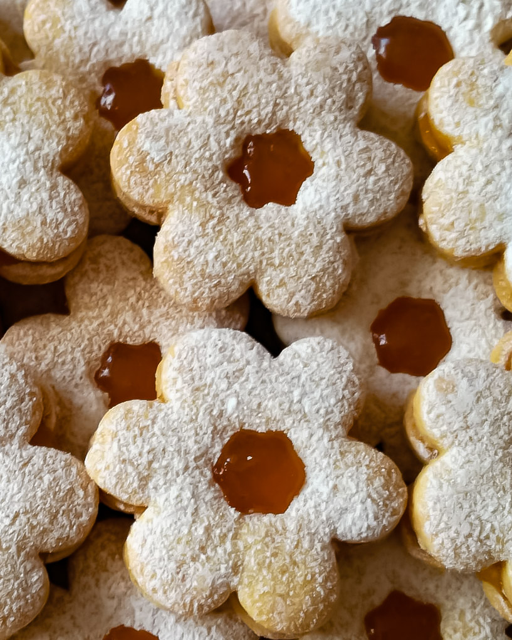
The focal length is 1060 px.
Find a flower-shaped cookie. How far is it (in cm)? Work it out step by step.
Position in the image: (210, 151)
Endpoints: (182, 302), (336, 41)
Span in the image = sqrt((336 - 182)**2 + (302 - 41)**2) = 303 px
Actual span ~ 5.0 cm
Distance from the camera = focal length * actual span / span in the image = 1060 * 5.0 / 303 = 17.5 cm
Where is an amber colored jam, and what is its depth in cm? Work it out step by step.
Position in the image: (259, 471)
Endpoints: (218, 459), (302, 486)
Span in the image = sqrt((302 - 218)**2 + (486 - 459)**2) = 88 px
Actual span ~ 1.4 cm
Distance from the camera = focal length * actual span / span in the image = 1060 * 1.4 / 88 = 16.9 cm
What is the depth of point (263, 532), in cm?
16.6
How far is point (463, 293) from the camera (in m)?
0.185
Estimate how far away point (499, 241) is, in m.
0.177
